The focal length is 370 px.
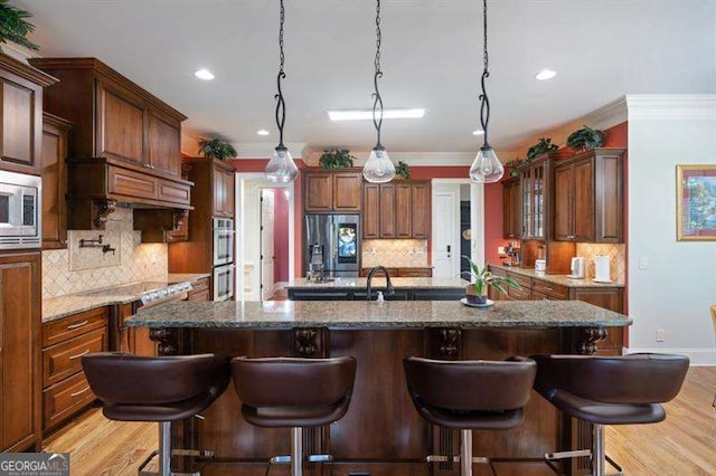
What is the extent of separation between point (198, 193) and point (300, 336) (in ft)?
12.5

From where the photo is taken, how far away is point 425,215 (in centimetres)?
625

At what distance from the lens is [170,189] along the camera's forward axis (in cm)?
401

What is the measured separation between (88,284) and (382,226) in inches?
161

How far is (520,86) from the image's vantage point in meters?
3.56

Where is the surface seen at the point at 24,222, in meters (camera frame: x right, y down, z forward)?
(-1.97, -0.09, 2.18)

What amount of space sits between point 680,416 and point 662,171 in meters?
2.51

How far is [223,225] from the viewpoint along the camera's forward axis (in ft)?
17.3

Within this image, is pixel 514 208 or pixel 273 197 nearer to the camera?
pixel 514 208

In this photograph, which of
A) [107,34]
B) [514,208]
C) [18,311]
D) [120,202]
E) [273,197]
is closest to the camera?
[18,311]

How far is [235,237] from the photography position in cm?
580

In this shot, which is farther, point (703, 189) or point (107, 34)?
point (703, 189)

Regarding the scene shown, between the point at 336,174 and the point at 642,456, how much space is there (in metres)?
4.79

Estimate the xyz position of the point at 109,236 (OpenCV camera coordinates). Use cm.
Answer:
(-258, -2, 382)

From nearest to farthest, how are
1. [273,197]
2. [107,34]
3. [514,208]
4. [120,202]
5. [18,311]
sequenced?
[18,311], [107,34], [120,202], [514,208], [273,197]

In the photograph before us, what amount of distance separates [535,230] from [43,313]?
5.55 metres

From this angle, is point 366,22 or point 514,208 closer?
point 366,22

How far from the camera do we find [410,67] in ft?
10.4

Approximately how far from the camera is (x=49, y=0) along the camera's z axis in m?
2.27

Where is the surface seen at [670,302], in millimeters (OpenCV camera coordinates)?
(3393, 698, 4000)

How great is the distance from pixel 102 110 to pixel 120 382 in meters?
2.62

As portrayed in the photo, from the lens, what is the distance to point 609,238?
13.6 feet

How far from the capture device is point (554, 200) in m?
4.96
